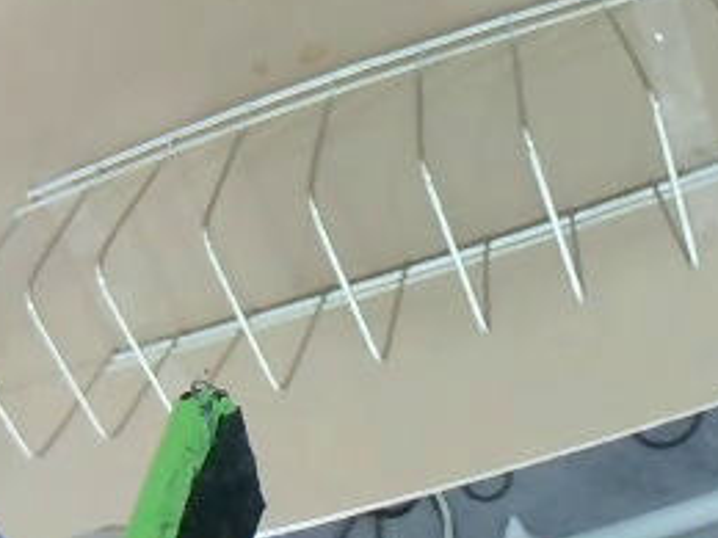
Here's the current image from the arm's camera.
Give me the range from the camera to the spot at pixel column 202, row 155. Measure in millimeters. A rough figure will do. Around 420 mm.
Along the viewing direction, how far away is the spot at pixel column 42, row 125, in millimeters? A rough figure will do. It's 422 mm away.
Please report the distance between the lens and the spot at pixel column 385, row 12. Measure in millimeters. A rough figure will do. Depth: 383 mm.
